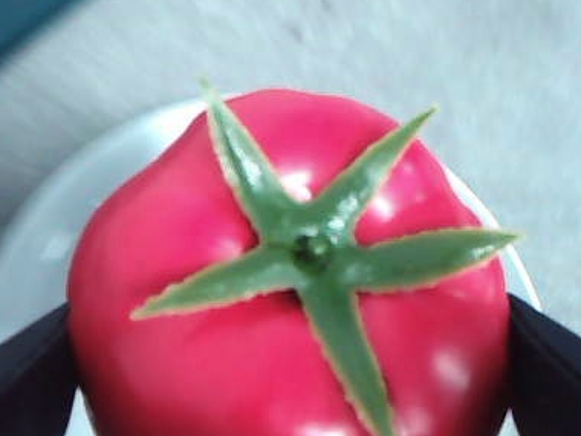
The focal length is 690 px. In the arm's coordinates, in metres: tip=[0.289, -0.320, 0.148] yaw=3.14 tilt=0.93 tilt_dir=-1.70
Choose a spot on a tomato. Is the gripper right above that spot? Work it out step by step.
Tomato: at (289, 349)
Where the gripper would land: (298, 317)
Gap right in the image ≈ -0.004 m
Gap up in the image ≈ -0.010 m
Image right, in the arm's axes = (cos(yaw), sin(yaw)) = (cos(3.14), sin(3.14)) = (-1.000, 0.002)
Image up, in the arm's axes = (-sin(yaw), cos(yaw)) = (-0.002, -1.000)
Move = gap right * image right + gap up * image up = -0.004 * (-1.000, 0.002) + (-0.010) * (-0.002, -1.000) = (0.004, 0.010) m
Goal = tip + move = (0.289, -0.320) + (0.004, 0.010) = (0.293, -0.310) m
Length of the move = sqrt(0.004^2 + 0.010^2) = 0.011 m
Lined up (within 0.02 m)? 0.011 < 0.02, so yes
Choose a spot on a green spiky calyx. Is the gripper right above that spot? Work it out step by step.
Green spiky calyx: at (320, 242)
Where the gripper would land: (298, 317)
Gap right in the image ≈ 0.001 m
Gap up in the image ≈ 0.007 m
Image right, in the arm's axes = (cos(yaw), sin(yaw)) = (cos(3.14), sin(3.14)) = (-1.000, 0.002)
Image up, in the arm's axes = (-sin(yaw), cos(yaw)) = (-0.002, -1.000)
Move = gap right * image right + gap up * image up = 0.001 * (-1.000, 0.002) + 0.007 * (-0.002, -1.000) = (-0.001, -0.007) m
Goal = tip + move = (0.289, -0.320) + (-0.001, -0.007) = (0.288, -0.327) m
Length of the move = sqrt((-0.001)^2 + (-0.007)^2) = 0.007 m
Lined up (within 0.02 m)? 0.007 < 0.02, so yes
